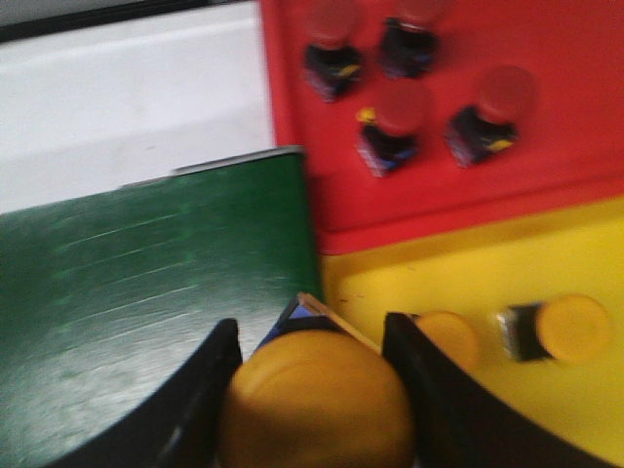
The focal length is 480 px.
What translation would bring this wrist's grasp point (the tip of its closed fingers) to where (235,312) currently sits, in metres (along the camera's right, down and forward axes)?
(-0.044, 0.018, 0.154)

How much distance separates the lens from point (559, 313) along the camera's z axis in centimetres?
25.7

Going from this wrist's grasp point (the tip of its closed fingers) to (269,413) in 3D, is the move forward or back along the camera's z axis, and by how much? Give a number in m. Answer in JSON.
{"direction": "back", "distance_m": 0.033}

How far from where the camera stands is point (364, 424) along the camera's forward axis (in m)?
0.083

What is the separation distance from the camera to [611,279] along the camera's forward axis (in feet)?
1.084

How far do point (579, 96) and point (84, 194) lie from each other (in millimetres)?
383

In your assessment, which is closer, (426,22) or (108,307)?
(108,307)

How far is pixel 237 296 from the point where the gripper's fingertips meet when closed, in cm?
16.2

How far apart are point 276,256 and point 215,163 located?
0.227 ft

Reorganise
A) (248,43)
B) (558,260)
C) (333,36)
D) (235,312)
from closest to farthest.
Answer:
(235,312) < (333,36) < (558,260) < (248,43)

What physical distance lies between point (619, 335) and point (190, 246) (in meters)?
0.284

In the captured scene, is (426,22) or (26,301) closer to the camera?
(26,301)

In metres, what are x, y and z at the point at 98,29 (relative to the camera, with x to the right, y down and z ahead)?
(-0.175, -0.161, 0.405)

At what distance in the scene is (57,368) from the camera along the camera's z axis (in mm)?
266

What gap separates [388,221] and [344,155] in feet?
0.201

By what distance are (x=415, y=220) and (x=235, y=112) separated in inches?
6.59

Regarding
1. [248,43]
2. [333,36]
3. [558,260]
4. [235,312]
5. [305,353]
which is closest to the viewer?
[305,353]

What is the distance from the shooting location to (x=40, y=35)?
1.332ft

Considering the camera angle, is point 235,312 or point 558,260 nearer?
point 235,312

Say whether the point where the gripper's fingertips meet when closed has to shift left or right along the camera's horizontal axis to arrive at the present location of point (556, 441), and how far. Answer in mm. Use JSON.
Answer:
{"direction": "right", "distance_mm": 30}

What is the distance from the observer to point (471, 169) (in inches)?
13.98

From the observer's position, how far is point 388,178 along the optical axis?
0.355 m

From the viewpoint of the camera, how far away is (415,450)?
0.087m

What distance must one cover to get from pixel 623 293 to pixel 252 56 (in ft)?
1.066

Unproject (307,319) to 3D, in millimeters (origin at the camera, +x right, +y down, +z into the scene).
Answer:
(0, 24, 122)

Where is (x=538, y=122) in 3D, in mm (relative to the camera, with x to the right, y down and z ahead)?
(172, -75, 364)

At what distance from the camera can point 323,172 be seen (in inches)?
14.13
